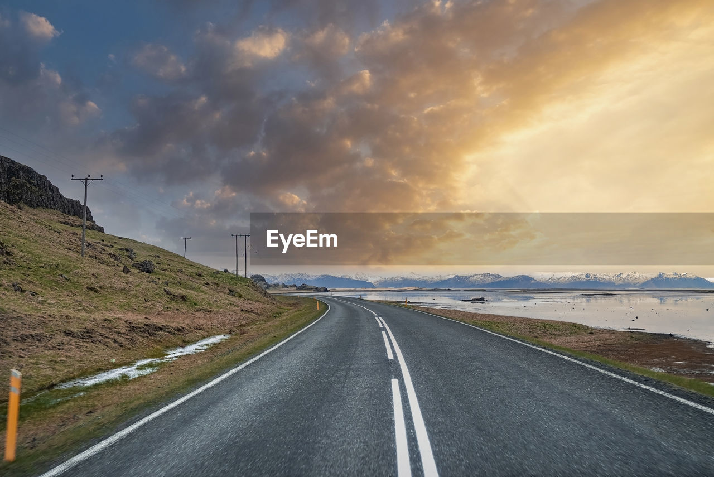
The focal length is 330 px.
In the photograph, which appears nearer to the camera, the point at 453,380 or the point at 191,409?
the point at 191,409

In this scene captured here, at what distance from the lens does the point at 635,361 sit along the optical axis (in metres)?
17.0

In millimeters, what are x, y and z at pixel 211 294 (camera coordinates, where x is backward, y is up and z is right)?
(-40750, -6902, -18049)

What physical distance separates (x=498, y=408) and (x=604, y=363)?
231 inches

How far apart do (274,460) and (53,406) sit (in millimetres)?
7236

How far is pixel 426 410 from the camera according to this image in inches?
217

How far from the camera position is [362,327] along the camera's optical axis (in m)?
18.7

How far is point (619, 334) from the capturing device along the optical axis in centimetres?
2678

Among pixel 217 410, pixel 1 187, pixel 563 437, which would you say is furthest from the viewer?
pixel 1 187

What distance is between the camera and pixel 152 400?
693 centimetres

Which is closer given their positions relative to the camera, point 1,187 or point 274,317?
point 274,317

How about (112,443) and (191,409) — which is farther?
(191,409)

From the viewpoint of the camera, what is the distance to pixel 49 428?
5980mm

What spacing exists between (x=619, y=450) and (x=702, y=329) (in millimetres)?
42239

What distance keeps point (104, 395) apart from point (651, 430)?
36.8 ft

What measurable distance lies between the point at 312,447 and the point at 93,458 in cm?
288

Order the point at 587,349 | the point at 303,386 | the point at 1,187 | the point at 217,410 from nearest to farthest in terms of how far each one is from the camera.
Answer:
the point at 217,410 → the point at 303,386 → the point at 587,349 → the point at 1,187

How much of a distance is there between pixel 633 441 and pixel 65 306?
23.9 m

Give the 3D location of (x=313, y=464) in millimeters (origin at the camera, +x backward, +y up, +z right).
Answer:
(-3834, -2630, -503)

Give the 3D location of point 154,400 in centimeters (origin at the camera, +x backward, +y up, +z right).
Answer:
(-690, -340, -424)

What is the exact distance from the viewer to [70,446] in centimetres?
490

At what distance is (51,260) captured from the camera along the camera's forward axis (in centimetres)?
2556

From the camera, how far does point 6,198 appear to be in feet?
184
